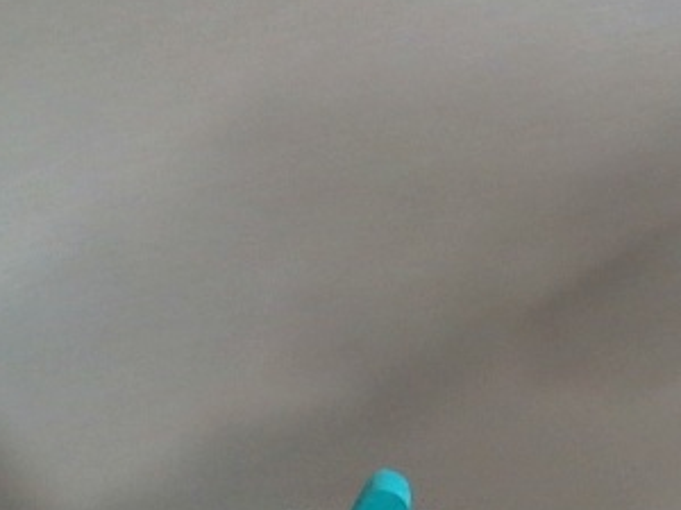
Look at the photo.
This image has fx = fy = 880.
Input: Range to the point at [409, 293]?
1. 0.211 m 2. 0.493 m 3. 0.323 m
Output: 1
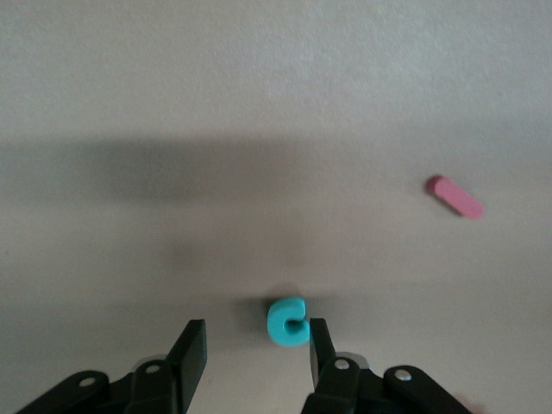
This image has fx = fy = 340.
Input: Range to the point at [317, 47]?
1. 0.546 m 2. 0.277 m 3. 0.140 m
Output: 3
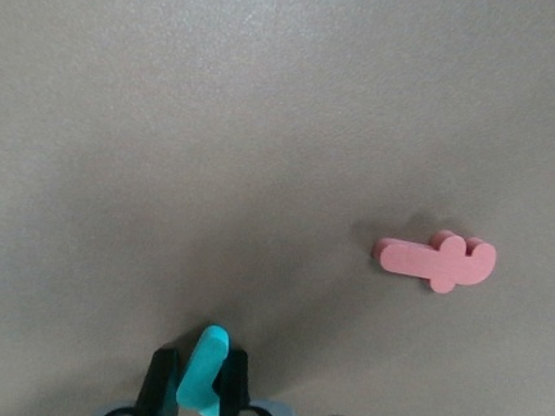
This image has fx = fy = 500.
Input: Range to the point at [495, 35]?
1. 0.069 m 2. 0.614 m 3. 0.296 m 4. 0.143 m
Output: 4
